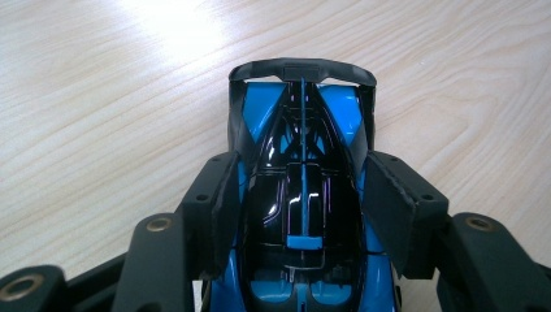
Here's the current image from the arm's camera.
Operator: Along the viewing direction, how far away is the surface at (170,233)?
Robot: Somewhere near 2.5 inches.
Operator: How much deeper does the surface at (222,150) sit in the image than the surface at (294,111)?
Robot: I'd say 1.7 inches.
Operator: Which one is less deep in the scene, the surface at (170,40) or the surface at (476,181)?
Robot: Closer: the surface at (476,181)
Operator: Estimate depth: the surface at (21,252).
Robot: I'd estimate 4.8 inches.
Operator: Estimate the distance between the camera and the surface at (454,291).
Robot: Depth: 2.4 inches.
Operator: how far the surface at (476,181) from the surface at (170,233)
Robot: Somewhere around 5.8 inches.
